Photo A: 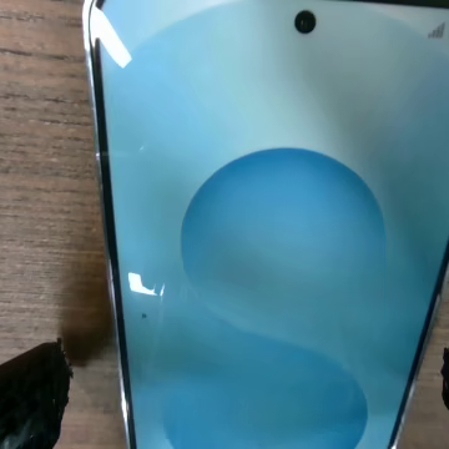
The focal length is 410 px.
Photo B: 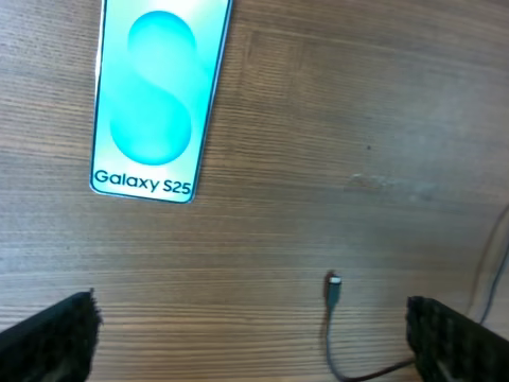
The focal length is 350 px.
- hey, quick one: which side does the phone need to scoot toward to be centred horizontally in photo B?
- right
